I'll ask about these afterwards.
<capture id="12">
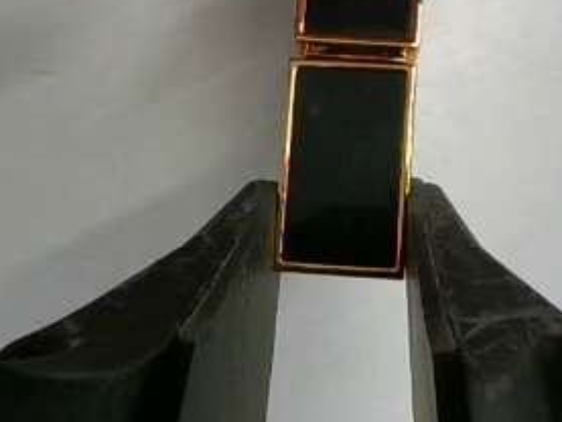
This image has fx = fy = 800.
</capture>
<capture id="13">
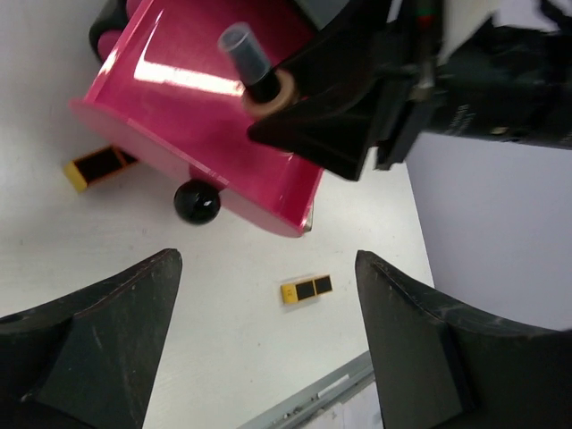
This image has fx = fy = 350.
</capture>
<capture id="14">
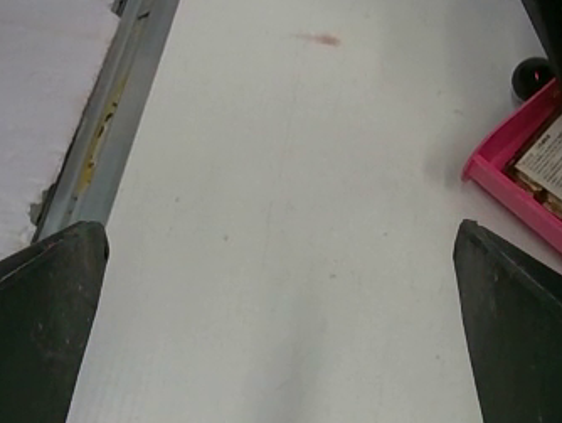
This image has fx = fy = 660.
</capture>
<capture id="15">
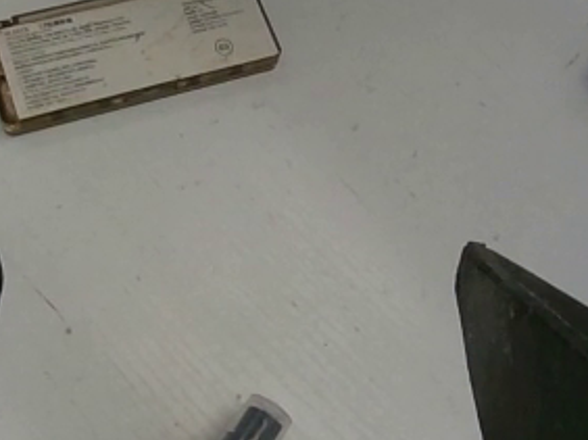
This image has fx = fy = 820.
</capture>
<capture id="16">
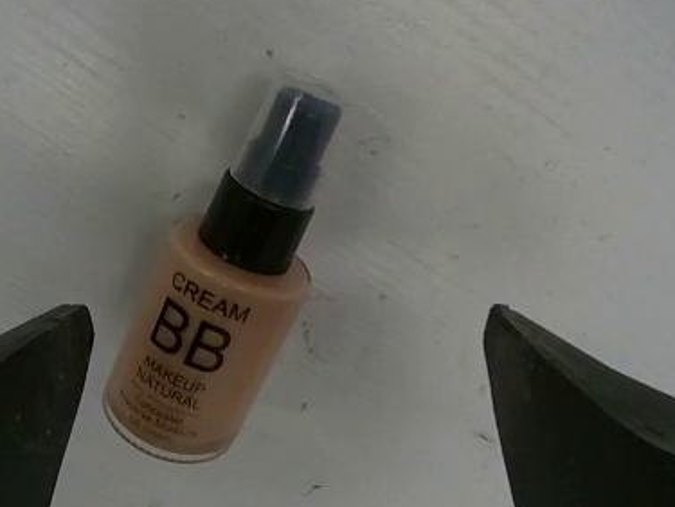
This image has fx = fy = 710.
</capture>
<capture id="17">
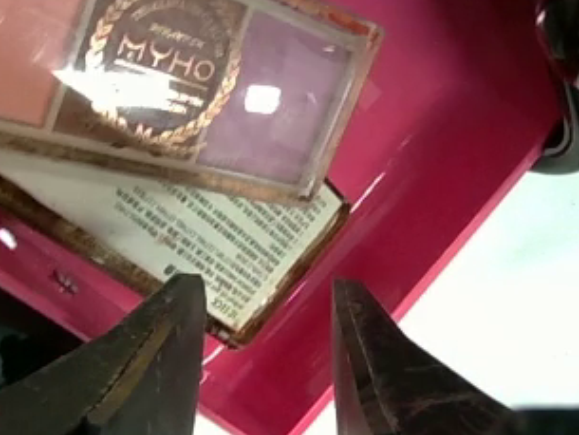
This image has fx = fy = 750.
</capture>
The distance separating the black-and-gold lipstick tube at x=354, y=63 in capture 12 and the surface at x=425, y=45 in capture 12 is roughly 5.7 centimeters.
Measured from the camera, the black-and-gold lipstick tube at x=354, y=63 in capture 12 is 13.6 centimeters away.
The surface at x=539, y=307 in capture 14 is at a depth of 9.9 centimeters.
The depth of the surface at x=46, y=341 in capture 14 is 12.2 centimeters.
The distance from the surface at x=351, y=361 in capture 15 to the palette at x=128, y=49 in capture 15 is 16.7 centimeters.
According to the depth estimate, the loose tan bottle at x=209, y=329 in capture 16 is 15.6 centimeters from the camera.
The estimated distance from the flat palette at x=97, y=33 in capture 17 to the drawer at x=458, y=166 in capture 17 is 12.6 centimeters.
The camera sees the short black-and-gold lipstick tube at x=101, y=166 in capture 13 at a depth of 28.2 centimeters.
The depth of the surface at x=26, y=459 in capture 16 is 11.5 centimeters.
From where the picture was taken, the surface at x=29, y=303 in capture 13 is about 24.6 centimeters away.
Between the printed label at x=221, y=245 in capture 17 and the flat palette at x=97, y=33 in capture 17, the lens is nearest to the flat palette.
